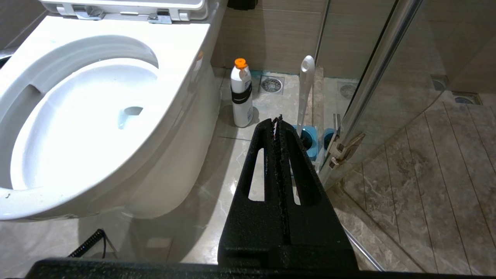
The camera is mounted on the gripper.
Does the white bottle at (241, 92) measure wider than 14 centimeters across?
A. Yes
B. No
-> B
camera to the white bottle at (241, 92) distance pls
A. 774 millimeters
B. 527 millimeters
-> A
